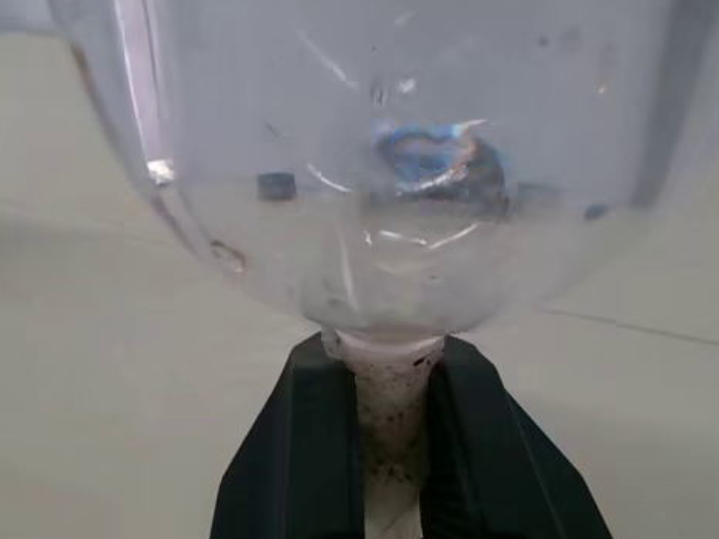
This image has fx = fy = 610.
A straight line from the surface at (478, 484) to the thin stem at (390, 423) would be 0.7 in long.
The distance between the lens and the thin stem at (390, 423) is 3.0 in.
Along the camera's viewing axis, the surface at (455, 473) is 2.6 in out.
